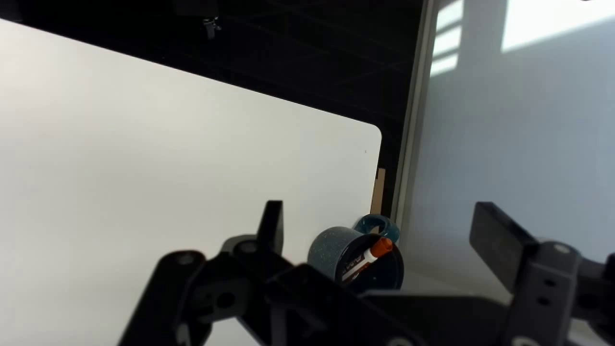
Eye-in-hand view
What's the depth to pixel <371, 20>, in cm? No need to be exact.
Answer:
148 cm.
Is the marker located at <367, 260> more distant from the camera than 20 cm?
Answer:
Yes.
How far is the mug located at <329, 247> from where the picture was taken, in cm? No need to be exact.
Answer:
46 cm.
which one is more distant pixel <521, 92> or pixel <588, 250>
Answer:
Pixel <521, 92>.
